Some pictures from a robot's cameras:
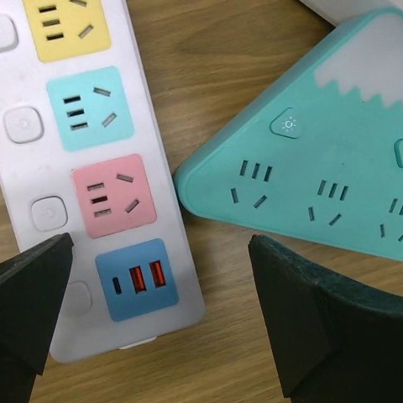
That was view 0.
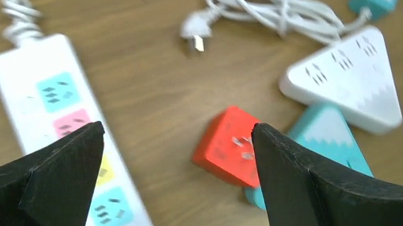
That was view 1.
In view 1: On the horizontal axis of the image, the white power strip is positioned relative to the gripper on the right.
